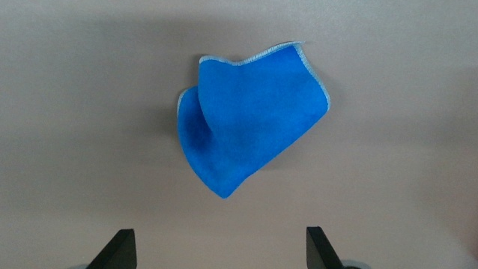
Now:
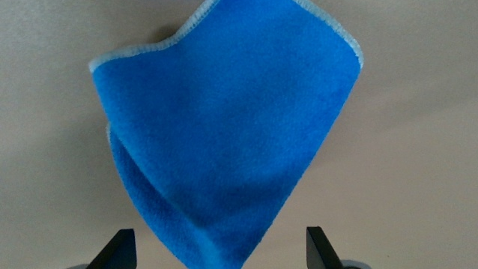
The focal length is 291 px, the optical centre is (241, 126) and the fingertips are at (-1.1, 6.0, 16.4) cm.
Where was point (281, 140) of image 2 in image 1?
[281, 126]
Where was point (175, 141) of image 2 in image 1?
[231, 108]
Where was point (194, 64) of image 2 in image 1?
[247, 78]
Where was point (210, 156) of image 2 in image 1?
[244, 123]
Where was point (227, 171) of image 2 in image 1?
[250, 131]
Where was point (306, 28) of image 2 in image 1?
[308, 81]
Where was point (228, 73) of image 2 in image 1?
[263, 88]
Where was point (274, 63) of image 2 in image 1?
[288, 92]
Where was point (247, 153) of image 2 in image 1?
[263, 127]
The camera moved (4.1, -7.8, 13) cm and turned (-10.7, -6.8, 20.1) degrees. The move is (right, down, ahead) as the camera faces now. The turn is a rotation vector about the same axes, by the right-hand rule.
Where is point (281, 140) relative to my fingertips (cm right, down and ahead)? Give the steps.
In image 1: (281, 126)
Lens distortion: small
With the camera's turn undone = (281, 126) rotated by (10.7, 6.8, -20.1) degrees = (305, 51)
Disparity in y = 51 - 140 = -89 px
Pixels from centre = 51 - 126 = -75 px
Depth = (focal length · move down - pixels from centre · move ahead) / disparity = (291 · (-7.8) - (-75) · 13) / (-89) = (-2269.8 - (-975)) / (-89) = -1294.8 / (-89) = 14.5 cm
Right of the camera = (x - centre x) · depth / focal length = (281 - 241) · 14.5 / 291 = 2.0 cm
Down from the camera = (y - centre y) · depth / focal length = (140 - 126) · 14.5 / 291 = 0.7 cm
Offset = (right, down, depth) - fingertips = (2.0, 0.7, 14.5) - (-1.1, 6.0, 16.4) = (3.1, -5.3, -1.9) cm
Between the fingers? no
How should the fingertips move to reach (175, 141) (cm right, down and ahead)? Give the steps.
In image 1: (231, 108)
Lens distortion: small
With the camera's turn undone = (231, 108) rotated by (10.7, 6.8, -20.1) degrees = (250, 52)
Disparity in y = 52 - 141 = -89 px
Pixels from centre = 52 - 126 = -74 px
Depth = (focal length · move down - pixels from centre · move ahead) / disparity = (291 · (-7.8) - (-74) · 13) / (-89) = (-2269.8 - (-962)) / (-89) = -1307.8 / (-89) = 14.7 cm
Right of the camera = (x - centre x) · depth / focal length = (175 - 241) · 14.7 / 291 = -3.3 cm
Down from the camera = (y - centre y) · depth / focal length = (141 - 126) · 14.7 / 291 = 0.8 cm
Offset = (right, down, depth) - fingertips = (-3.3, 0.8, 14.7) - (-1.1, 6.0, 16.4) = (-2.2, -5.2, -1.7) cm
Between the fingers? no
